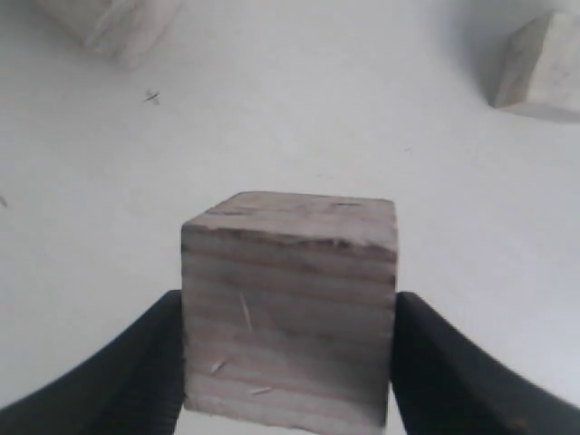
How distant is pixel (449, 387) from pixel (81, 349), in mm? -> 255 millimetres.
What's the distance to pixel (91, 161) from the camera position, in mm? -> 258 millimetres.
Of the two, pixel (261, 402) and pixel (81, 349), which one is farther back? -> Pixel (81, 349).
What's the depth to pixel (449, 387), in mm? -> 82 millimetres.
Let me know the depth of pixel (74, 285). Give it in mm. -> 270 millimetres.
Can you tell if pixel (58, 192) is more than 400 millimetres away from the camera? True or false? -> False.
Let me know the depth of pixel (70, 328). Give it in mm. -> 274 millimetres.
